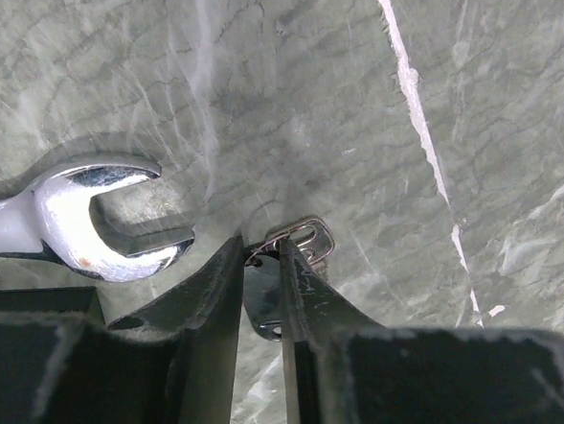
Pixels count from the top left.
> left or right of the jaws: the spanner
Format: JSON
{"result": "left"}
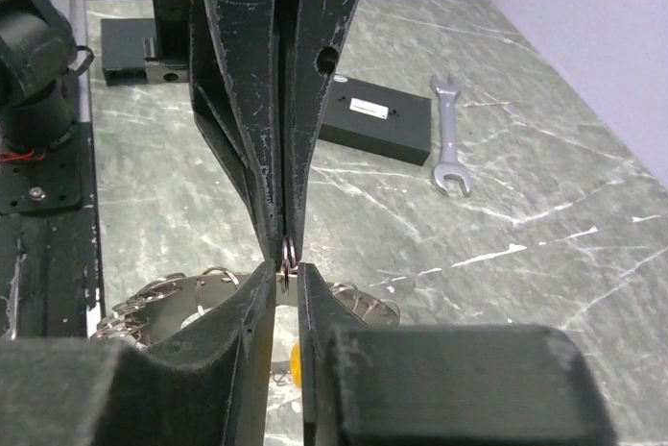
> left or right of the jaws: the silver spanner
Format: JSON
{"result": "right"}
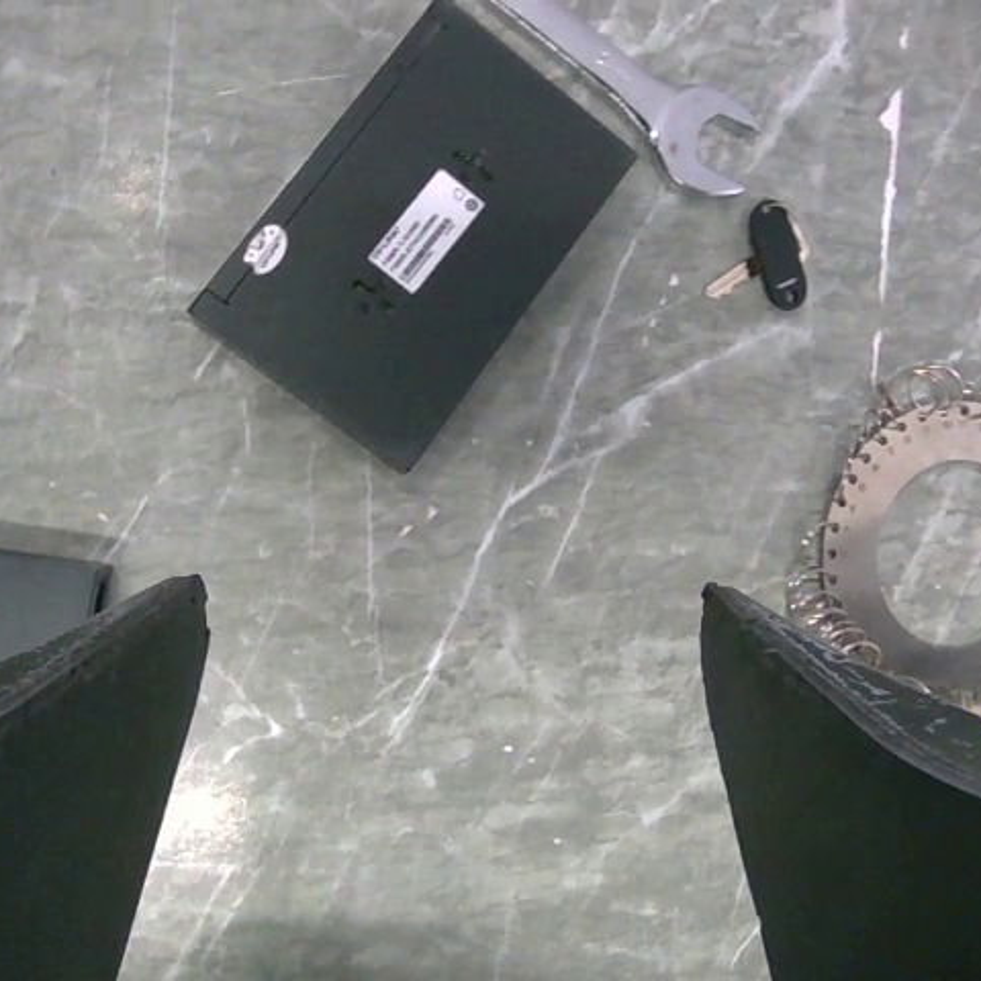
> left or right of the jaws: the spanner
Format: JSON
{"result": "right"}
